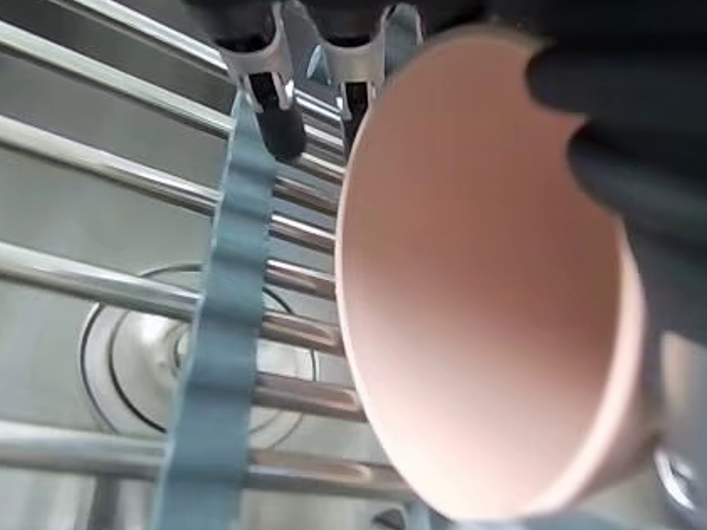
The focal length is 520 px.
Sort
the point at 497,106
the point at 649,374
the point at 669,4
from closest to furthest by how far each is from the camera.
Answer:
1. the point at 669,4
2. the point at 649,374
3. the point at 497,106

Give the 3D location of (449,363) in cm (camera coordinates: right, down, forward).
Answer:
(2.3, 2.4, 12.5)

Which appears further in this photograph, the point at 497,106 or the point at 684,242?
the point at 497,106

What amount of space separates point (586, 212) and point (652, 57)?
0.230ft

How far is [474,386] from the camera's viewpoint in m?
0.122

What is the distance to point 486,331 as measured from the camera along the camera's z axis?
0.127 meters

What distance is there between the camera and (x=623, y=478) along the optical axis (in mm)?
80

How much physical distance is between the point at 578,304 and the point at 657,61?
80mm

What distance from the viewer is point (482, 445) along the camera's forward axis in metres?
0.112

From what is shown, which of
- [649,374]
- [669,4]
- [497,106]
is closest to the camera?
[669,4]

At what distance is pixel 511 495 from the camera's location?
101 mm

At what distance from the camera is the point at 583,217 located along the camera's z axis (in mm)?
118

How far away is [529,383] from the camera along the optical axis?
11.9 centimetres

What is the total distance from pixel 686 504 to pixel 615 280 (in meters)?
0.052

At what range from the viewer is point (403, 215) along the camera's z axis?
5.31 inches

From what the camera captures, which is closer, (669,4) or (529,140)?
(669,4)

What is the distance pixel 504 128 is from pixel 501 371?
5.6 centimetres

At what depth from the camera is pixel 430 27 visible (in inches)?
4.23

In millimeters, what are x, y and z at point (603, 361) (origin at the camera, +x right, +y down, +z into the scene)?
(58, 23, 115)

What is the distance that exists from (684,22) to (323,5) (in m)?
0.063

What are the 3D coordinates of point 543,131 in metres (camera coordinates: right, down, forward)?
(0.040, -0.028, 0.107)
